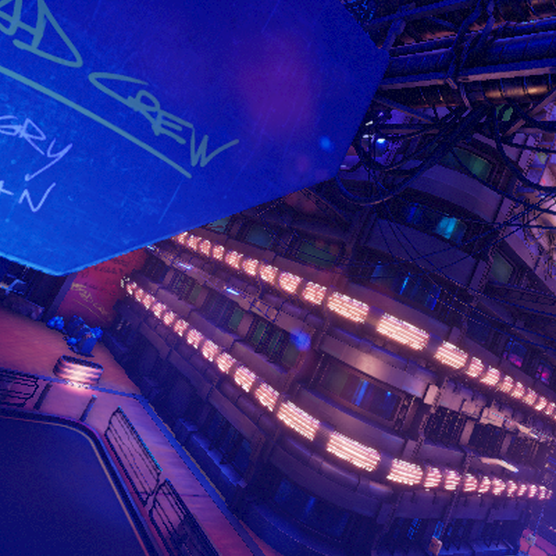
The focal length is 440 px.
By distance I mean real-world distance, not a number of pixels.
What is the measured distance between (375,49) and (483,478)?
20487 millimetres

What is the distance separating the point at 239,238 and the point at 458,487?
1672 cm

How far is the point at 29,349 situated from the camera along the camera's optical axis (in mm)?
25940

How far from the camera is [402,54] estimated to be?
38.6 feet

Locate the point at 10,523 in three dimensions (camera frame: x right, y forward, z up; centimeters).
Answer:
(-710, 1349, -646)

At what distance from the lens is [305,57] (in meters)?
7.24

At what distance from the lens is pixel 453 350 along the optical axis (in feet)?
56.3

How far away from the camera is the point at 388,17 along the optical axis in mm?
11094

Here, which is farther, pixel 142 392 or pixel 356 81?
pixel 142 392

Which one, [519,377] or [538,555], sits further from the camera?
[538,555]

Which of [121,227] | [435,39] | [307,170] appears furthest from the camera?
[435,39]

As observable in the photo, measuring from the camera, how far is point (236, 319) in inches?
966

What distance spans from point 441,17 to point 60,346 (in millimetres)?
27076

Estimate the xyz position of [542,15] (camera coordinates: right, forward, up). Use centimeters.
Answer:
(624, 935, 618)

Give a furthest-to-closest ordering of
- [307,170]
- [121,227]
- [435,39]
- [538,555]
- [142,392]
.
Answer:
[538,555]
[142,392]
[435,39]
[307,170]
[121,227]

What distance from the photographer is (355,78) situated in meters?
7.97

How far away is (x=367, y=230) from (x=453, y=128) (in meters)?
9.27

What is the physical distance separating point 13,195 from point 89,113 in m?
1.35

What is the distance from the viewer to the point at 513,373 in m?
22.5

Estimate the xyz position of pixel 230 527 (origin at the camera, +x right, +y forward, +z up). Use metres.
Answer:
(-1.64, 17.63, -8.95)

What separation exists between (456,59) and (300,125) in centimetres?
427

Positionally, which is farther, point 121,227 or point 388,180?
point 388,180

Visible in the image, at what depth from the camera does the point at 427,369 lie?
18017 mm
